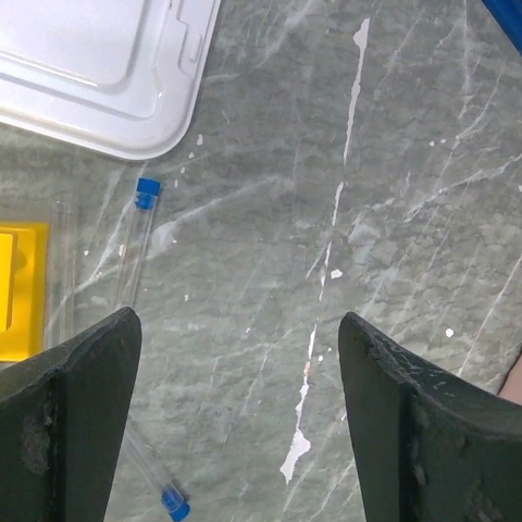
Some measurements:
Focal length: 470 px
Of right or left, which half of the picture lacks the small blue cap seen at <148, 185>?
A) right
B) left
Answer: A) right
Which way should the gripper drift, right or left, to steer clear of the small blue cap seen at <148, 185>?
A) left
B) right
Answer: B) right
